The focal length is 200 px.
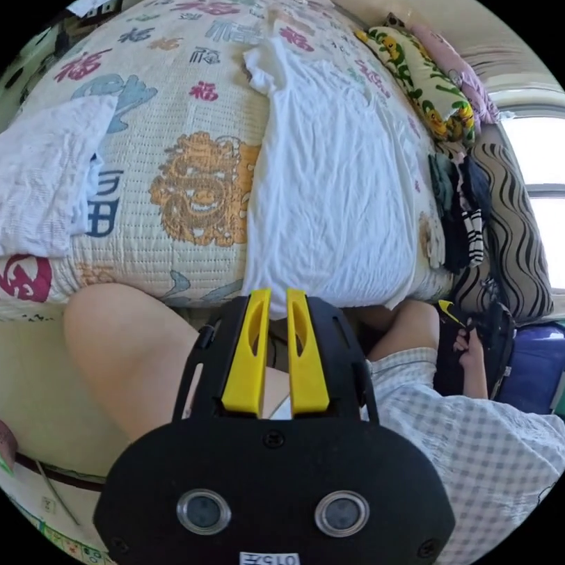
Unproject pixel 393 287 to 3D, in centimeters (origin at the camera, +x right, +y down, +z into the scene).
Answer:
(28.5, 1.1, 45.7)

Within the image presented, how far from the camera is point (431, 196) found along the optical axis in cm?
63.5

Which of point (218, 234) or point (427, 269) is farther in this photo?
point (427, 269)

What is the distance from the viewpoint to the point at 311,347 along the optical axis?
0.267 ft

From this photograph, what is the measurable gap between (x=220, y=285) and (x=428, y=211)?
2.558 feet

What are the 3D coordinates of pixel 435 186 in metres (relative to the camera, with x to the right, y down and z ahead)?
(0.692, -0.437, 0.665)

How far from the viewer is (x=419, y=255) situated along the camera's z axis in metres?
0.527

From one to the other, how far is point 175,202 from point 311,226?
0.200 m

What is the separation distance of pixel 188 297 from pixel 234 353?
0.666 feet

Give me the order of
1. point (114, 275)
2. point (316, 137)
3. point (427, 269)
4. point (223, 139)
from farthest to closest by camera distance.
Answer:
point (427, 269) > point (316, 137) > point (223, 139) > point (114, 275)

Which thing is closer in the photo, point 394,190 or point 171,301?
point 171,301

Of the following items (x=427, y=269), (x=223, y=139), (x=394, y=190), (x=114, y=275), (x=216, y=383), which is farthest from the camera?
(x=427, y=269)

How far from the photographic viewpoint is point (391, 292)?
46.3 centimetres

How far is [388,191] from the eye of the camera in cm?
42.2

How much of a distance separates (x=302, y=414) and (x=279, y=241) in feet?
0.782

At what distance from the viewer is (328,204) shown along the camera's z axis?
0.322 meters

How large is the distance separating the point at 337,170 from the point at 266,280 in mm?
256

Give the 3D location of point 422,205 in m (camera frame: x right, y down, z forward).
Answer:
(0.487, -0.269, 0.553)

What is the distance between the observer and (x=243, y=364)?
0.073 metres

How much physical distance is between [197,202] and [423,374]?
0.521m

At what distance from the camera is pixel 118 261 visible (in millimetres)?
177

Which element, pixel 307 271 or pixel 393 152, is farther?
pixel 393 152

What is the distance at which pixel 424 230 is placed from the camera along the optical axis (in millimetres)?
553
